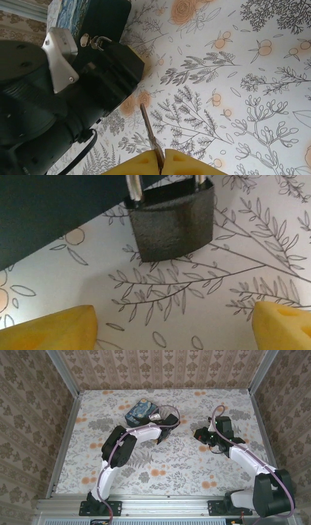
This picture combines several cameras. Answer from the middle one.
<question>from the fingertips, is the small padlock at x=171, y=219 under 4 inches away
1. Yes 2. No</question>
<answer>1</answer>
